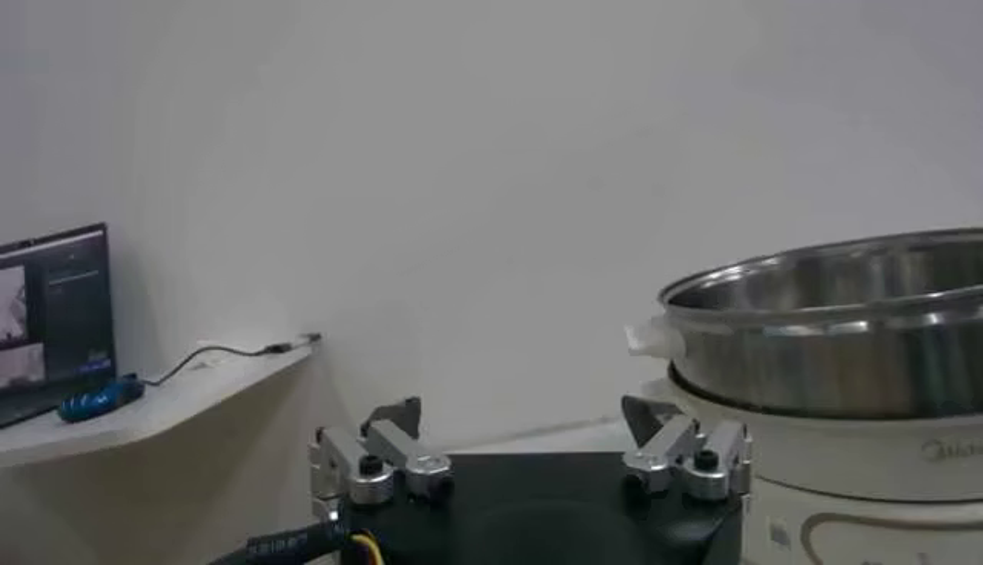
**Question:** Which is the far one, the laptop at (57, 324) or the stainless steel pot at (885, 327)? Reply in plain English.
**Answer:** Probably the laptop.

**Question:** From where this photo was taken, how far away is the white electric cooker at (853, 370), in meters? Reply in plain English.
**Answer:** 0.304 m, roughly.

